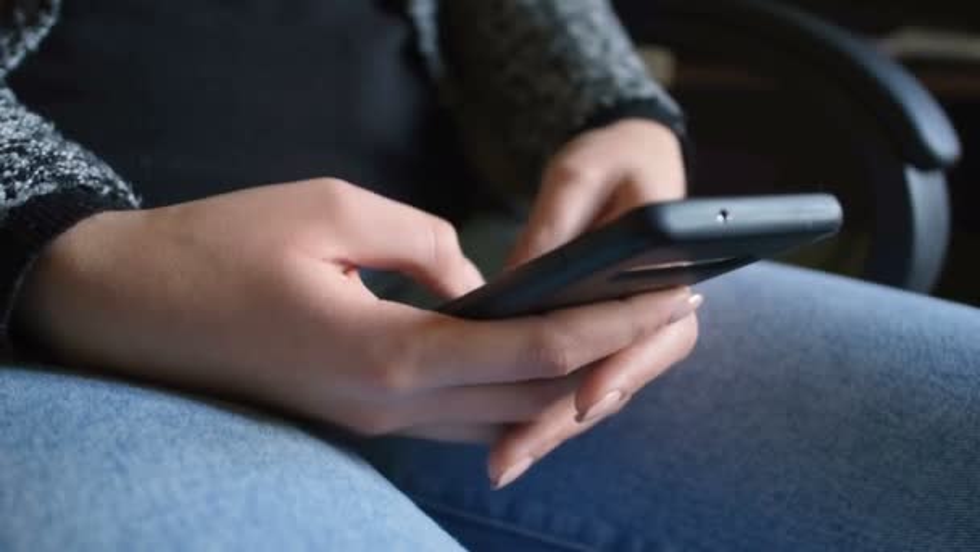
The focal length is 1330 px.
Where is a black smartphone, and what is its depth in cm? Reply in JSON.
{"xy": [655, 252], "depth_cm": 35.4}
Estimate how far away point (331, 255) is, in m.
0.414
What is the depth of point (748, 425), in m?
0.499
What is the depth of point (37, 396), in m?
0.391
